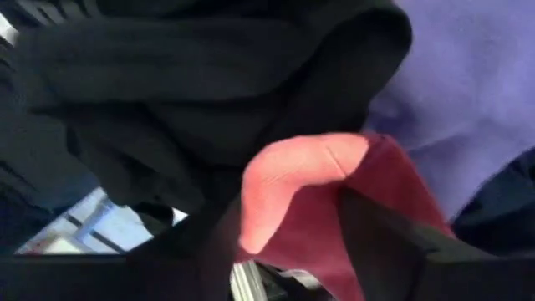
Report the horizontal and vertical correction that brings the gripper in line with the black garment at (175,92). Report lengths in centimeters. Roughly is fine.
4 left / 4 up

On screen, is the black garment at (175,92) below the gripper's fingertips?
no

